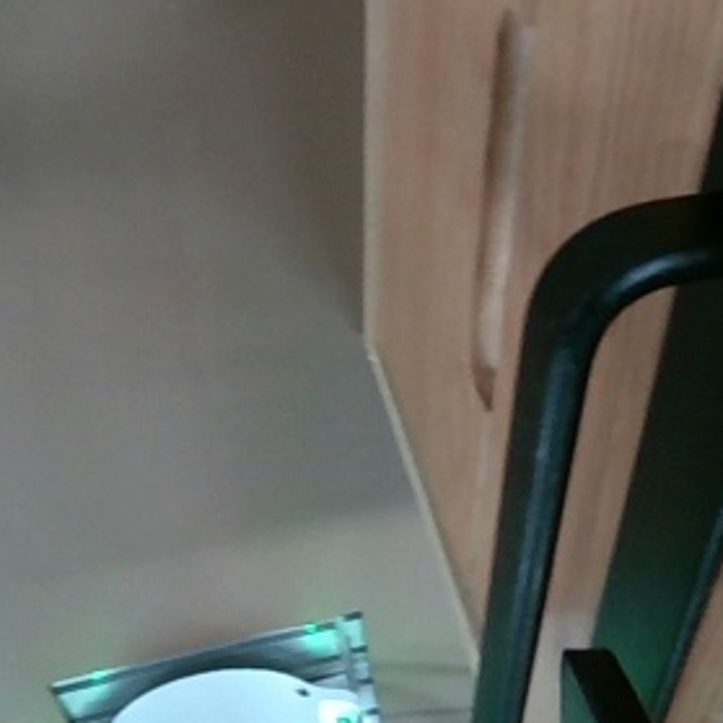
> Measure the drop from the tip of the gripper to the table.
273 mm
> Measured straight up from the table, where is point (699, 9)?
228 mm
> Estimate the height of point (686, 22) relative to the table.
225 mm
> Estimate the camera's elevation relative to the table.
370 mm
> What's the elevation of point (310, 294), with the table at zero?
0 mm
